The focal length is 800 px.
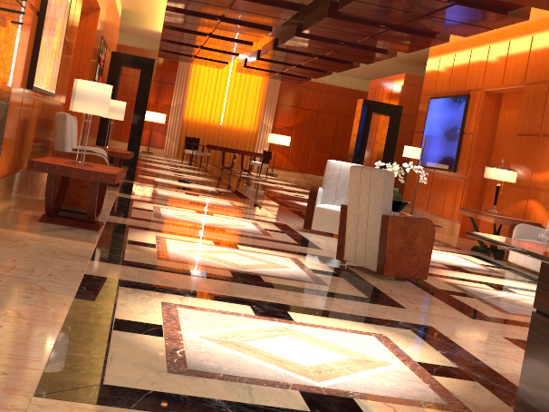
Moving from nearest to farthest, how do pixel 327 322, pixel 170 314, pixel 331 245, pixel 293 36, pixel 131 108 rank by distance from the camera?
pixel 170 314 < pixel 327 322 < pixel 331 245 < pixel 293 36 < pixel 131 108

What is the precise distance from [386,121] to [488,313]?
1314cm

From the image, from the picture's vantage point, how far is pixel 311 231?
1046 cm

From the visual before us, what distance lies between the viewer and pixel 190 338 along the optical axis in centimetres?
392

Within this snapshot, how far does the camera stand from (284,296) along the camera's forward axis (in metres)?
5.52

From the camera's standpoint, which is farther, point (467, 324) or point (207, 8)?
point (207, 8)

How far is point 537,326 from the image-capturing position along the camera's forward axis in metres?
3.45

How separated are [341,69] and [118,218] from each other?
13.3 meters

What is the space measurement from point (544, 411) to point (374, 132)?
19.8 m

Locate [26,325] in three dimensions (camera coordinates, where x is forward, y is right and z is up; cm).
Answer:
(362, -111, -53)

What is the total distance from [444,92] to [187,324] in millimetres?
12819

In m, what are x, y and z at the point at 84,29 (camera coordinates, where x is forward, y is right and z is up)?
(12.99, -3.12, 2.90)

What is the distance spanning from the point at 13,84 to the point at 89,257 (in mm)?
2213

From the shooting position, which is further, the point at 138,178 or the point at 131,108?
the point at 131,108

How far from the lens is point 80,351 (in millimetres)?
3374

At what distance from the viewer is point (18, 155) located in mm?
8047

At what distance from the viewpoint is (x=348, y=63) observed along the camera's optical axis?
63.1ft

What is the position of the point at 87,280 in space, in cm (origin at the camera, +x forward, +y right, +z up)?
(482, -112, -45)

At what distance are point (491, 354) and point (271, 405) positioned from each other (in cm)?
215

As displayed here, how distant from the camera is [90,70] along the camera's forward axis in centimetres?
1311

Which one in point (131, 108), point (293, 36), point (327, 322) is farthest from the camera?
point (131, 108)

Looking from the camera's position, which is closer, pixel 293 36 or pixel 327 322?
pixel 327 322

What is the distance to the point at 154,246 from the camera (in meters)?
6.70
